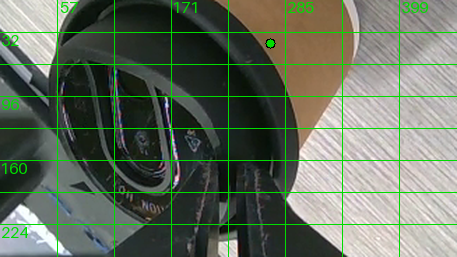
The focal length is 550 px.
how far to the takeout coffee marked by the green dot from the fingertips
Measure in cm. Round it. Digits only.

4

